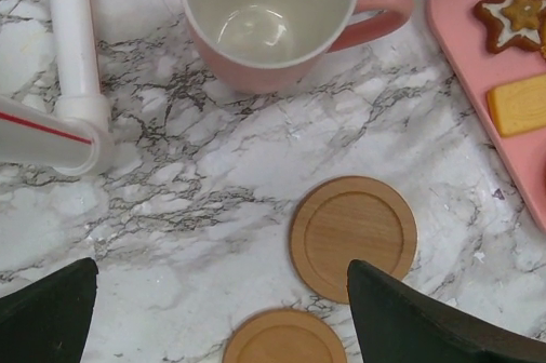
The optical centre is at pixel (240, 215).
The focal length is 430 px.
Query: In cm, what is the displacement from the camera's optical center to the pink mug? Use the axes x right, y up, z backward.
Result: (1.7, 13.5, -27.9)
